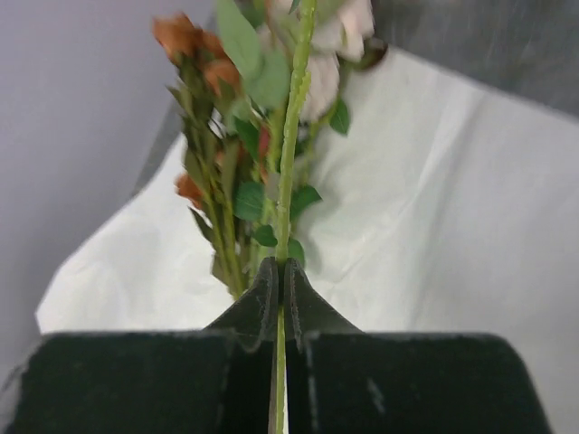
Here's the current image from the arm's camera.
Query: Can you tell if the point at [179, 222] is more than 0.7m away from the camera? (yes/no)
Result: No
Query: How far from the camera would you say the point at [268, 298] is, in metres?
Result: About 0.098m
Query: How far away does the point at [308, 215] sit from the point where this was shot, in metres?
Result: About 0.283m
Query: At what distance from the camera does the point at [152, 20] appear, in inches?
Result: About 17.5in
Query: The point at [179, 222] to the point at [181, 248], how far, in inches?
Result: About 1.1in
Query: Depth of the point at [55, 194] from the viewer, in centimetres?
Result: About 45.8cm
